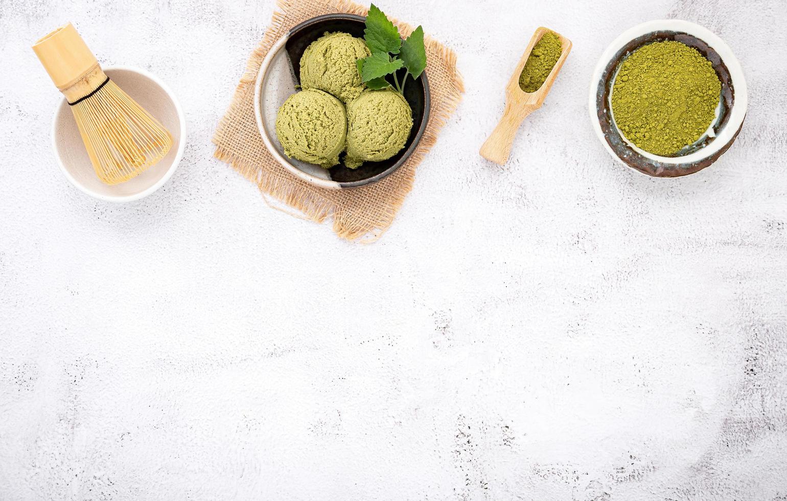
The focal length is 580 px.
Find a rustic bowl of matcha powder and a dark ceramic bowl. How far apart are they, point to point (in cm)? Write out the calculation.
Rustic bowl of matcha powder: at (667, 98), depth ≈ 38.8 cm
Dark ceramic bowl: at (285, 85), depth ≈ 39.6 cm
Difference in the image plane ≈ 25.5 cm
Depth difference = 39.6 - 38.8 = 0.8 cm
Distance = sqrt(difference in the image plane^2 + depth difference^2) = sqrt(25.5^2 + 0.8^2) = 25.5 cm
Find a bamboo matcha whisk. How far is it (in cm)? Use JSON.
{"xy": [102, 109], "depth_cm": 37.9}
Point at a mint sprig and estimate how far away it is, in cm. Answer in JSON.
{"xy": [390, 53], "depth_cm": 37.2}
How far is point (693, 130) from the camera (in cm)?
39.5
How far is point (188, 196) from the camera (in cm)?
42.6
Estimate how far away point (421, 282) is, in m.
0.428
